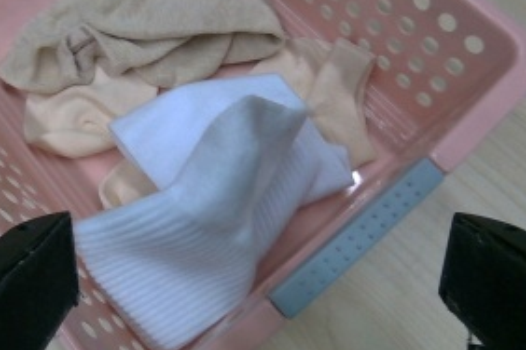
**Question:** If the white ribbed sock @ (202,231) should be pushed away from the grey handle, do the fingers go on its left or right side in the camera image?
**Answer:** right

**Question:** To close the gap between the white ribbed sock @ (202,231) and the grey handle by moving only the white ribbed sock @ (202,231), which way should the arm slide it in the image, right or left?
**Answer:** right

